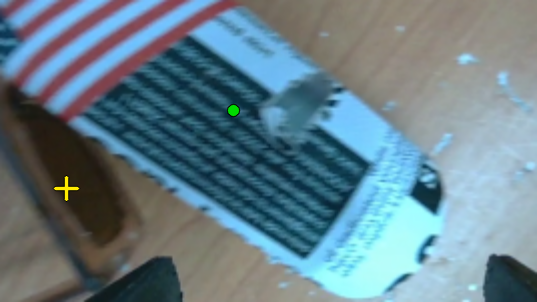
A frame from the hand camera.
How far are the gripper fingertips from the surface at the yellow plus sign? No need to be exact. Distance is 3 inches.
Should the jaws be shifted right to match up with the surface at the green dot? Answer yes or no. no
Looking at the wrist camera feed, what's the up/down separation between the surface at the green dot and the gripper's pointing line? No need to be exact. The surface at the green dot is 1 inch up.
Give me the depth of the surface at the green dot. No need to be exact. 5 inches, roughly.
